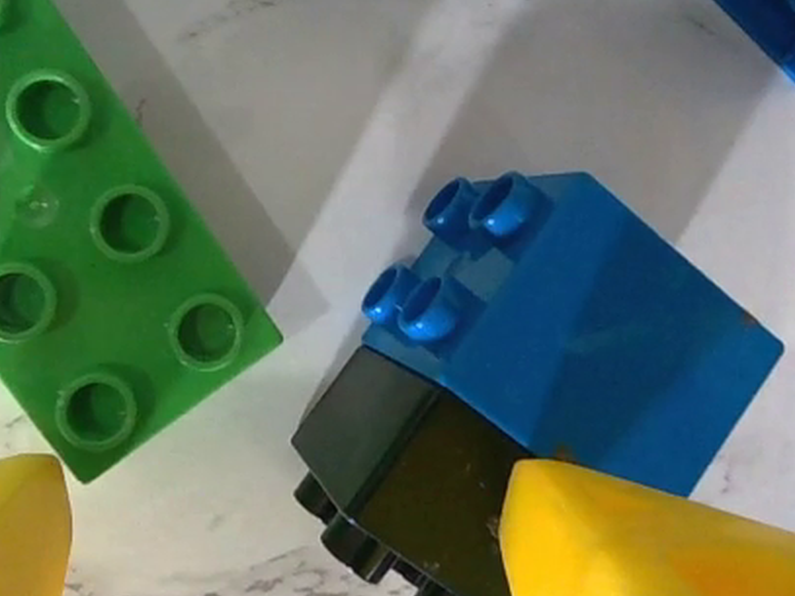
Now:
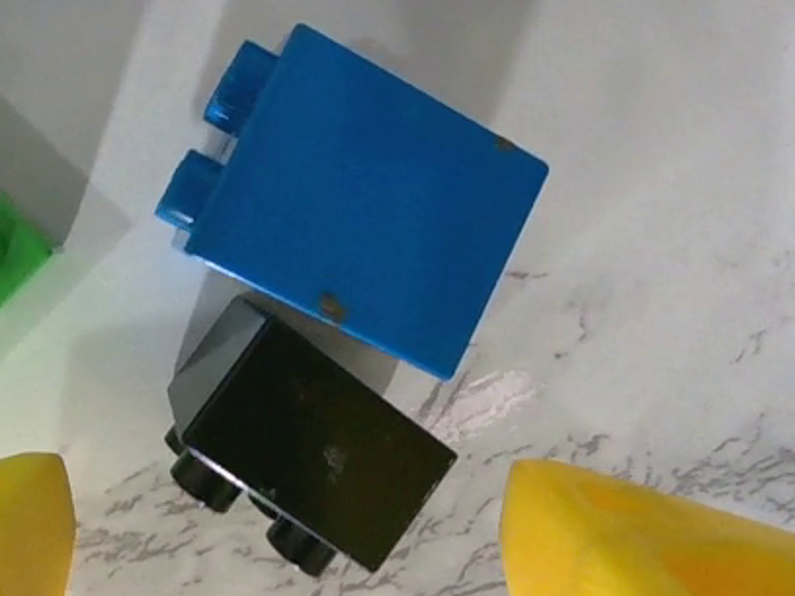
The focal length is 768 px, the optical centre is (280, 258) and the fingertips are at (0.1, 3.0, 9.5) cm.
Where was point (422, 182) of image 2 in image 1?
[670, 345]
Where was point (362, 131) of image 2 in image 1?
[624, 288]
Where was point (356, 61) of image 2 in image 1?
[633, 220]
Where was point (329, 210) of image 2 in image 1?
[580, 361]
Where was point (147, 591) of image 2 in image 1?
out of view
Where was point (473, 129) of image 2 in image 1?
[724, 301]
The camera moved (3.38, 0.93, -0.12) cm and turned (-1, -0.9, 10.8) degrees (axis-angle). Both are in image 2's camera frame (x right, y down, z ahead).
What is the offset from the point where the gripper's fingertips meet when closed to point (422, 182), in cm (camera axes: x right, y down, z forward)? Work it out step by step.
Same point in image 1: (670, 345)
Lens distortion: small
Corrected for the turn = (670, 345) rotated by (1, 0.9, -10.8) degrees = (693, 256)
Disparity in x = 693 - 422 = 271 px
Pixels from centre = 693 - 280 = 413 px
Depth = (focal length * move right - pixels from centre * move ahead) / disparity = (768 * 3.38 - 413 * (-0.12)) / 271 = (2595.84 - (-49.56)) / 271 = 2645.4 / 271 = 9.8 cm
Right of the camera = (x - centre x) * depth / focal length = (422 - 280) * 9.8 / 768 = 1.8 cm
Down from the camera = (y - centre y) * depth / focal length = (182 - 258) * 9.8 / 768 = -1.0 cm
Offset = (right, down, depth) - fingertips = (1.8, -1.0, 9.8) - (0.1, 3.0, 9.5) = (1.7, -4.0, 0.3) cm
If I closed now, would that point be between the fingertips? no
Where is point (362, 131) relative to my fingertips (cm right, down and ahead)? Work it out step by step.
Same point in image 1: (624, 288)
Lens distortion: small
Corrected for the turn = (624, 288) rotated by (1, 0.9, -10.8) degrees = (637, 208)
Disparity in x = 637 - 362 = 275 px
Pixels from centre = 637 - 280 = 357 px
Depth = (focal length * move right - pixels from centre * move ahead) / disparity = (768 * 3.38 - 357 * (-0.12)) / 275 = (2595.84 - (-42.84)) / 275 = 2638.68 / 275 = 9.6 cm
Right of the camera = (x - centre x) * depth / focal length = (362 - 280) * 9.6 / 768 = 1.0 cm
Down from the camera = (y - centre y) * depth / focal length = (131 - 258) * 9.6 / 768 = -1.6 cm
Offset = (right, down, depth) - fingertips = (1.0, -1.6, 9.6) - (0.1, 3.0, 9.5) = (0.9, -4.6, 0.1) cm
If I closed now, would that point be between the fingertips? no
